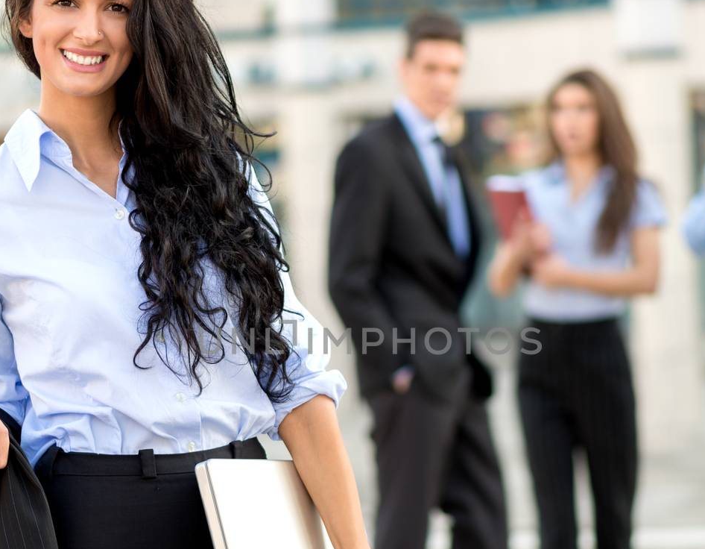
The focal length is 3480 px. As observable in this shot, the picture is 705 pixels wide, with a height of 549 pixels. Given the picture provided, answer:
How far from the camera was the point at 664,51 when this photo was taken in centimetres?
2568

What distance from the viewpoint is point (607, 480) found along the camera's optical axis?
39.2 ft

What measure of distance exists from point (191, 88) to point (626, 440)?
694 centimetres

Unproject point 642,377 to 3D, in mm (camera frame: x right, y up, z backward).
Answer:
(2179, -769, -26075)

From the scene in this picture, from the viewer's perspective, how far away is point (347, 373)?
3424 cm

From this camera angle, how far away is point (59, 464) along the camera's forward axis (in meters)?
5.07

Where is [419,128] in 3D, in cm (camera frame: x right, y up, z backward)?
(22, 47, -1126)

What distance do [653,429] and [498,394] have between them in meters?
10.3

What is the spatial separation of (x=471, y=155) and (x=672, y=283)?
1875 centimetres

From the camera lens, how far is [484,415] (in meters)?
11.5

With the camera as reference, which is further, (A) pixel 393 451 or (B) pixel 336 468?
(A) pixel 393 451

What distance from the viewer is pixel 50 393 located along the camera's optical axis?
507cm

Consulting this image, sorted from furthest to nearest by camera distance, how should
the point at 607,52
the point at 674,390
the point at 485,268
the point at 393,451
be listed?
the point at 485,268
the point at 607,52
the point at 674,390
the point at 393,451

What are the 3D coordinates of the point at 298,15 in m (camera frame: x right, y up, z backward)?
(-0.54, 2.57, -34.62)

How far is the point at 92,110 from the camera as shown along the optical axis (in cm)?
525

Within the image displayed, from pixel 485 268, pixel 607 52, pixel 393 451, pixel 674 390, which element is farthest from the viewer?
pixel 485 268

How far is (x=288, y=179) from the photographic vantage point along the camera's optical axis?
35401 millimetres

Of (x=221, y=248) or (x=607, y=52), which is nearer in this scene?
(x=221, y=248)

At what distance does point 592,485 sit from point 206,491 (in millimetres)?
7159

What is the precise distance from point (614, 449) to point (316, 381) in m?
6.73

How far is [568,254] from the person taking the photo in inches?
486

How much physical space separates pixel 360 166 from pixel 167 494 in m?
6.03

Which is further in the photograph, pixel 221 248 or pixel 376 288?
pixel 376 288
